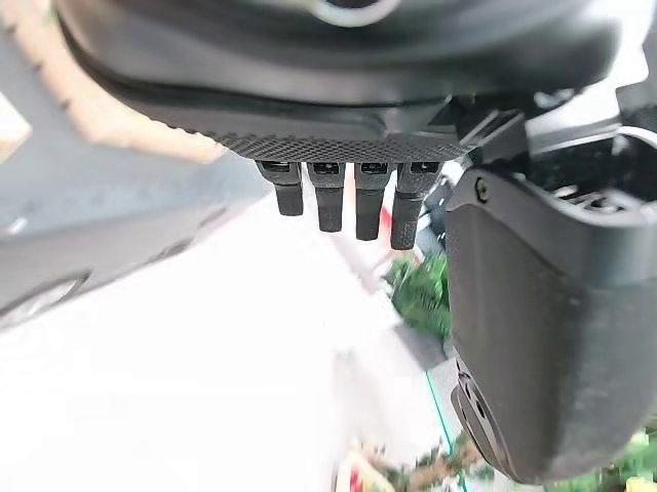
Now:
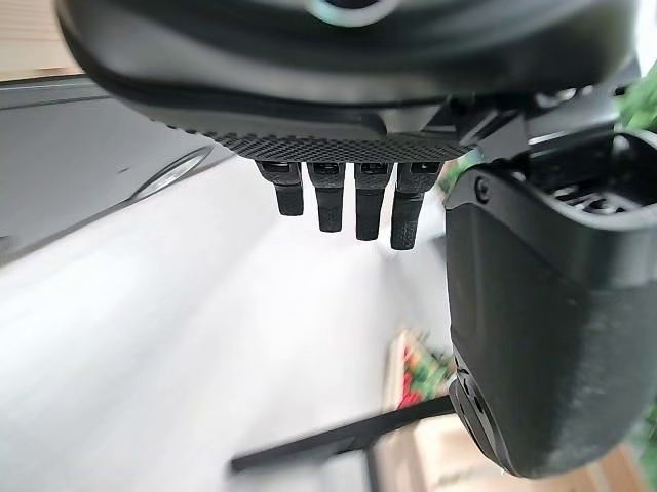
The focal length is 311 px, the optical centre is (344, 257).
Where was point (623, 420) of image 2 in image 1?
on the gripper
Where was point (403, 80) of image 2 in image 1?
on the gripper
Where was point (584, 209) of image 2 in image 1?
on the gripper
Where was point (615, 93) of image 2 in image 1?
on the gripper
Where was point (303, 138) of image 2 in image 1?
on the gripper
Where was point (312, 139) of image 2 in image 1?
on the gripper
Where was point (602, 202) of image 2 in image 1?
on the gripper
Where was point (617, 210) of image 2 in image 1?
on the gripper
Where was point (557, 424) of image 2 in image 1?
on the gripper
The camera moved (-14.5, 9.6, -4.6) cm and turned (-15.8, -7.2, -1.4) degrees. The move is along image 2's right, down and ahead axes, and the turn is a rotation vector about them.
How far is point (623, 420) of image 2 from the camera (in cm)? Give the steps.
Same point in image 1: it moves with the camera, so can't triangulate
Depth ≈ 6.1 cm
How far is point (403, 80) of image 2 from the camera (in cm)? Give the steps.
Same point in image 1: it moves with the camera, so can't triangulate
Depth ≈ 4.6 cm
